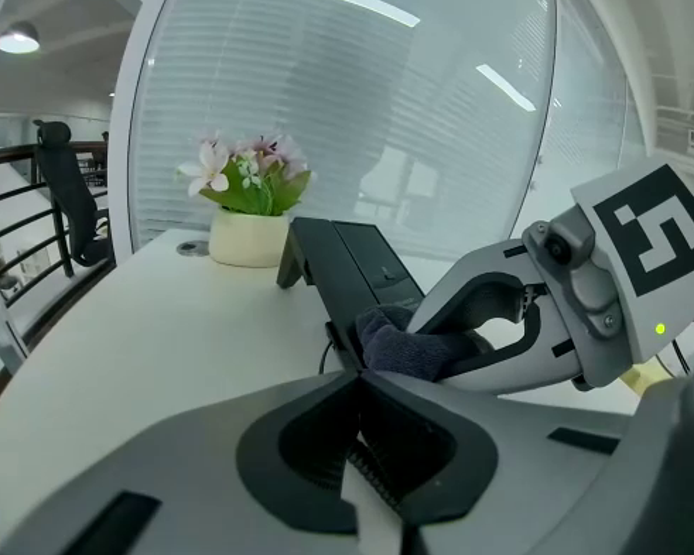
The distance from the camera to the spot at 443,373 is 0.119 m.
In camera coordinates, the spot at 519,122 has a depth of 0.432 m.
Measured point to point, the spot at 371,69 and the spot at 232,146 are 0.331 m apart.
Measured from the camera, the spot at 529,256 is 0.114 m away.
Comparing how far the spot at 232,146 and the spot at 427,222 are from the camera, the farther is the spot at 427,222.
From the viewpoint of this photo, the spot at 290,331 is 0.212 m away.
